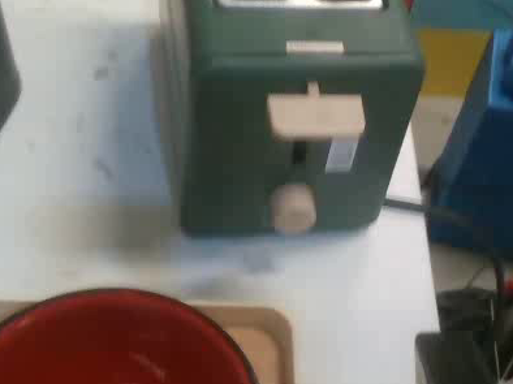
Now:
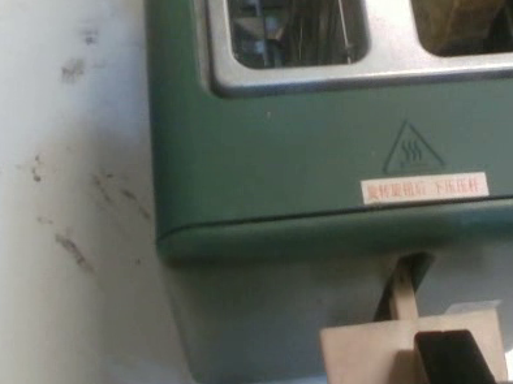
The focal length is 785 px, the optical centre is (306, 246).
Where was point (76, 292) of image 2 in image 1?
[106, 189]
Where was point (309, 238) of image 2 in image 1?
[263, 65]
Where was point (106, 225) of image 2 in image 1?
[124, 155]
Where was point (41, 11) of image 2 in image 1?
[80, 40]
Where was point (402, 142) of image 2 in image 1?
[305, 30]
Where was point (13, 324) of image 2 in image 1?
[66, 204]
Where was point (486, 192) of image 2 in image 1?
[342, 49]
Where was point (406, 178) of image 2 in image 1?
[307, 43]
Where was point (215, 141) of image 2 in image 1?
[219, 24]
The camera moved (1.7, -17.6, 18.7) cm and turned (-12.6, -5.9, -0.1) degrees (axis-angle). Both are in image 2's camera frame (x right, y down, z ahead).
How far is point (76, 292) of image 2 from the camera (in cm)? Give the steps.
Same point in image 1: (106, 189)
Lens distortion: small
Corrected for the turn = (106, 189) rotated by (12.6, 5.9, 0.1) degrees = (184, 12)
Shift in y = 12 − 292 = -280 px
Pixels from centre = 12 − 246 = -234 px
Depth = (focal length × move down − pixels from centre × move ahead) / shift = (785 × (-17.6) − (-234) × 18.7) / (-280) = (-13816 − (-4375.8)) / (-280) = -9440.2 / (-280) = 33.7 cm
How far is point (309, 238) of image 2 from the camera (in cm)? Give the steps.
Same point in image 1: (263, 65)
Lens distortion: small
Corrected for the turn = (263, 65) rotated by (12.6, 5.9, 0.1) degrees = (345, -130)
Shift in y = -130 − 238 = -368 px
Pixels from centre = -130 − 246 = -376 px
Depth = (focal length × move down − pixels from centre × move ahead) / shift = (785 × (-17.6) − (-376) × 18.7) / (-368) = (-13816 − (-7031.2)) / (-368) = -6784.8 / (-368) = 18.4 cm
